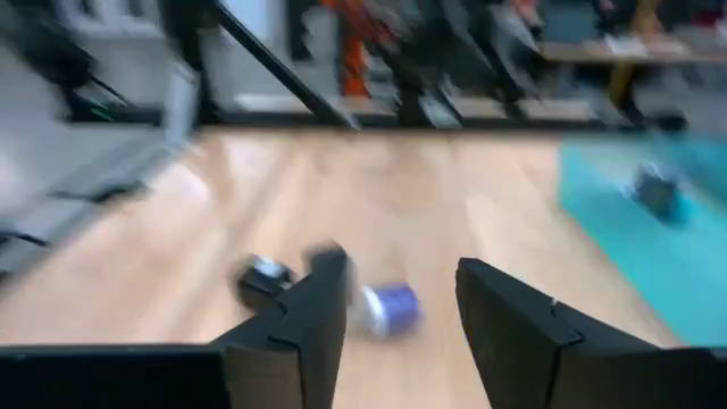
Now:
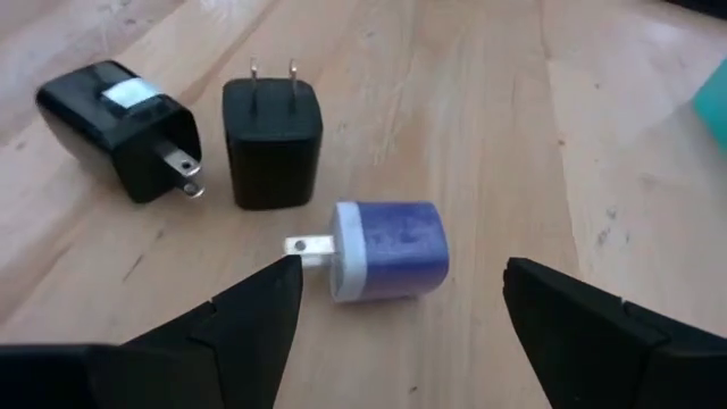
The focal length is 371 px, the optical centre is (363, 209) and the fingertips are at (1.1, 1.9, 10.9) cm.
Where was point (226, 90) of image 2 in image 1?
[304, 253]
